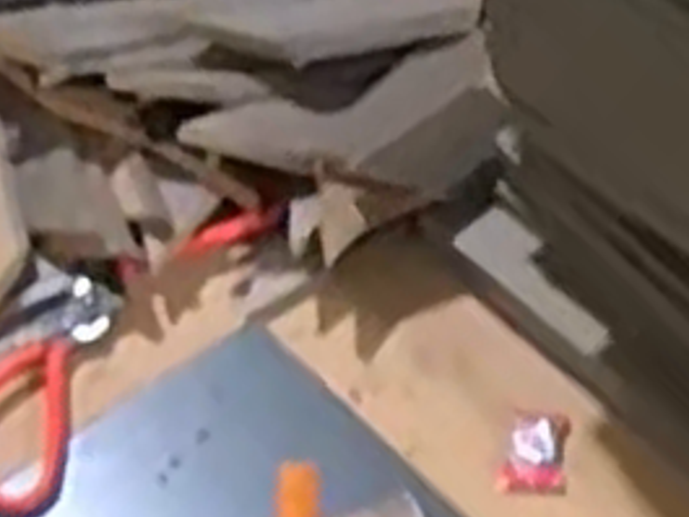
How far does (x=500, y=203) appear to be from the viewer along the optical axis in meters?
0.840

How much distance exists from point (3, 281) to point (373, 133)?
188mm

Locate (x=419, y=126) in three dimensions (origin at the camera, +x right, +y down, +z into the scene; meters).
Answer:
(0.036, -0.063, 0.838)

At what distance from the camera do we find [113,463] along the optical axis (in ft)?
2.604

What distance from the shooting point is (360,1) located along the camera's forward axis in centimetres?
88.9

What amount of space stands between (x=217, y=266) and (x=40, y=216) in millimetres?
86

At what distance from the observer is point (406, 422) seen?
2.661 feet

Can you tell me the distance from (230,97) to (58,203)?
0.098 m

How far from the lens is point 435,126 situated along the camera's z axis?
0.838 meters

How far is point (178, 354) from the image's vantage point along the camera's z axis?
2.805ft

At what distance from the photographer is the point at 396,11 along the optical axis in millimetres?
881

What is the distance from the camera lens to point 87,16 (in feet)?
2.899

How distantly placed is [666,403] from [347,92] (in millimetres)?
217

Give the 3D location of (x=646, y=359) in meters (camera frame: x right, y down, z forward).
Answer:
(0.139, 0.047, 0.795)

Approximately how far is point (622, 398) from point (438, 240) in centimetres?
12.0

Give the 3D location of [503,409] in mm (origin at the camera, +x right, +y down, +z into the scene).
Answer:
(73, 69, 795)

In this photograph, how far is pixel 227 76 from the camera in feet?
2.817
